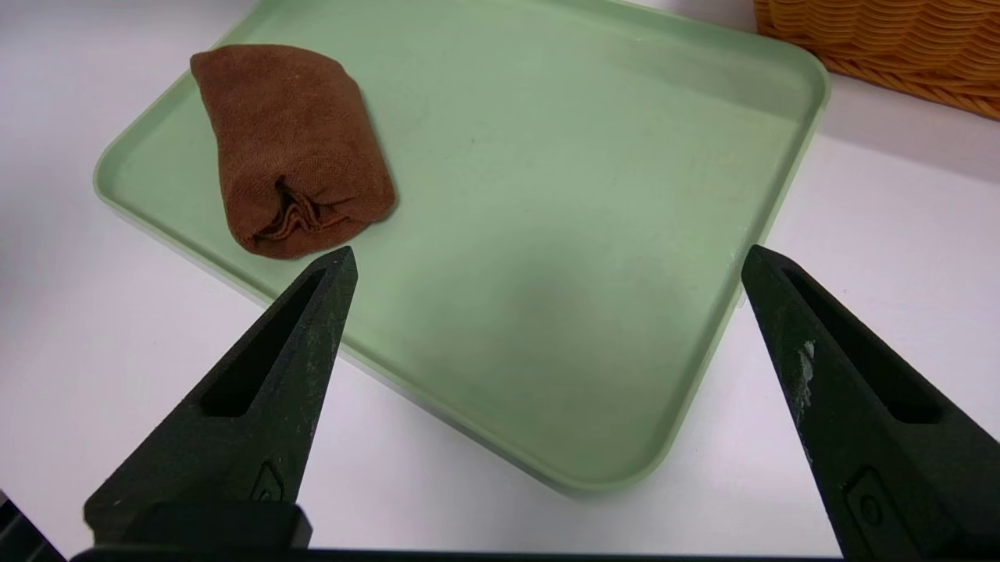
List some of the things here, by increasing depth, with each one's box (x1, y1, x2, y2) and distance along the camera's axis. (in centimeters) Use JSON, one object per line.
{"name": "brown towel", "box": [191, 45, 395, 258], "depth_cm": 23.7}
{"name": "brown wicker basket", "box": [754, 0, 1000, 119], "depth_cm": 24.0}
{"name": "green tray", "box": [95, 0, 829, 489], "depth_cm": 27.4}

